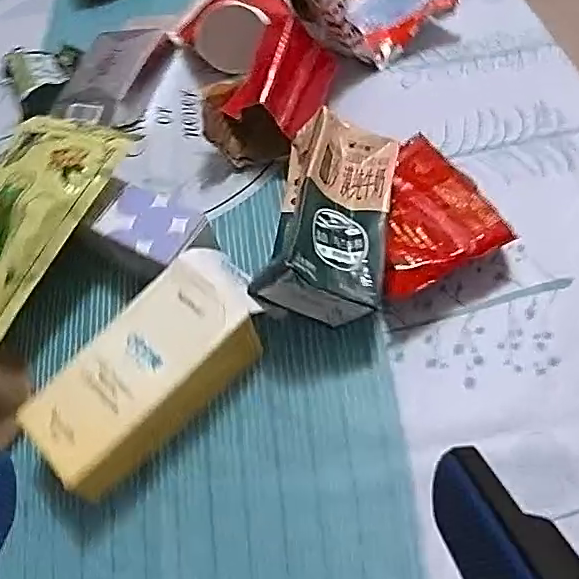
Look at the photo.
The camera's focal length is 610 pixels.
**If I'm looking through this camera, how far away is the dark green carton at pixel (338, 224)? Give it in m. A rough figure will do. Return JSON.**
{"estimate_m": 0.29}

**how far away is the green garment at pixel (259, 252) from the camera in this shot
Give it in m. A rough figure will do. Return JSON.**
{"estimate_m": null}

**Measure the cream box at pixel (146, 369) for me, longest side. Give it in m. A rough figure will do. Return JSON.**
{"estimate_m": 0.12}

**Give the pixel coordinates of the yellow-green pouch. Return JSON.**
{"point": [22, 219]}

**Locate a red wrapper and estimate the distance from the camera (m). Return JSON.**
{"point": [442, 219], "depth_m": 0.30}

